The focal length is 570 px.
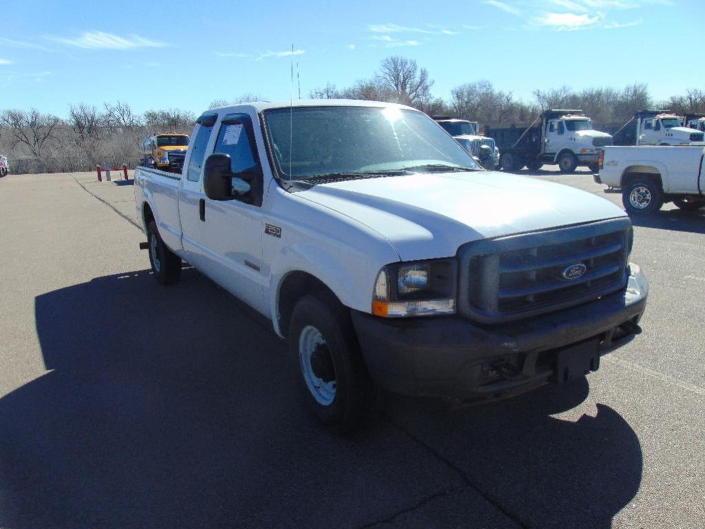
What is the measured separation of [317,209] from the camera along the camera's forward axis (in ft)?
10.8

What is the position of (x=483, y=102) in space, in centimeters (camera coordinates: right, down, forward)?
(1773, -2197, 7706)

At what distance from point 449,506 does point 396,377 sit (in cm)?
67

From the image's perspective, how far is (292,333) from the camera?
3547 millimetres

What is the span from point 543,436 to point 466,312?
1122mm

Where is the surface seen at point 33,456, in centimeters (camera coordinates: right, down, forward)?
(-186, 112, 330)

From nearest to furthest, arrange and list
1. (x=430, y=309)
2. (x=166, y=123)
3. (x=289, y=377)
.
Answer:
(x=430, y=309) → (x=289, y=377) → (x=166, y=123)

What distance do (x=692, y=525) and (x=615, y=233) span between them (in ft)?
5.15

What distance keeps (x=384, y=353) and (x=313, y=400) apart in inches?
36.7

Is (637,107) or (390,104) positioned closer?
(390,104)

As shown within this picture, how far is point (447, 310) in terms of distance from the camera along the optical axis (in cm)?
279

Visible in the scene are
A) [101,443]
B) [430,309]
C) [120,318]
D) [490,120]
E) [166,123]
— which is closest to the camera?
[430,309]

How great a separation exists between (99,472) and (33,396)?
1.32 metres

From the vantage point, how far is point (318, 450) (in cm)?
329

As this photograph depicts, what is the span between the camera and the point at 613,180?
12.1 metres

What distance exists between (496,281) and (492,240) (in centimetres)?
20

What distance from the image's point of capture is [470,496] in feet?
9.27

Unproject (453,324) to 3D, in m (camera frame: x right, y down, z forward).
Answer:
(0.49, 0.29, 2.74)

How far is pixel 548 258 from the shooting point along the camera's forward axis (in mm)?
2965

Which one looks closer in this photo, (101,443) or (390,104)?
(101,443)

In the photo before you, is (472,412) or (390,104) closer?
(472,412)

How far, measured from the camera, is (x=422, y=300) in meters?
2.79

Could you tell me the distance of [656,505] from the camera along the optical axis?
8.87 feet
